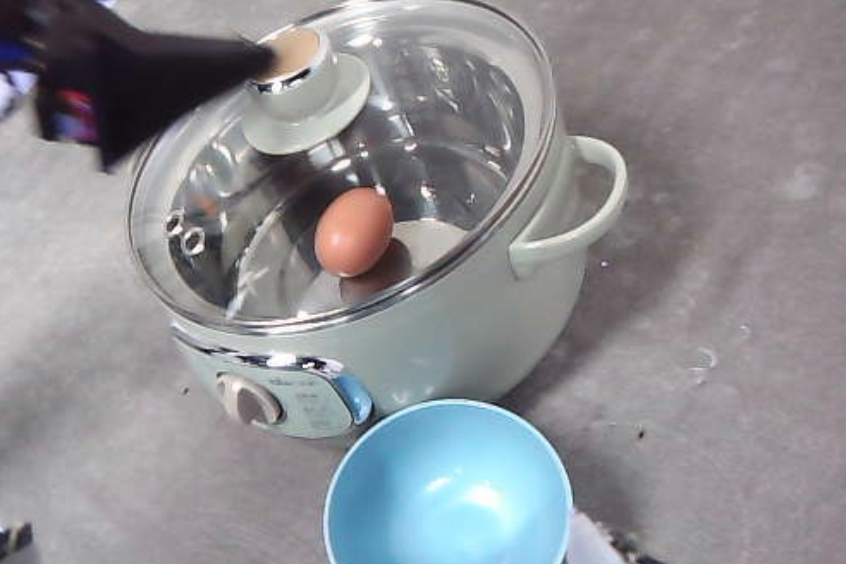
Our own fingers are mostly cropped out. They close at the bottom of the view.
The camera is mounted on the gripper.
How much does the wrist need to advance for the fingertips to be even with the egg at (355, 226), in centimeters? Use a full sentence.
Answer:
Only counting the approach direction, the egg at (355, 226) is forward of the fingertip plane by 33.4 centimeters.
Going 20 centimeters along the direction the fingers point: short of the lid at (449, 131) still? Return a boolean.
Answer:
true
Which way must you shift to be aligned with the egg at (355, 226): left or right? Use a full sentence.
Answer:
To line up with the egg at (355, 226), the gripper must shift right.
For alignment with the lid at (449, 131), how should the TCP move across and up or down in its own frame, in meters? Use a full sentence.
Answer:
The in-plane displacement from the gripper axis to the lid at (449, 131) amounts to 0.080 meters to the right and 0.052 meters up.
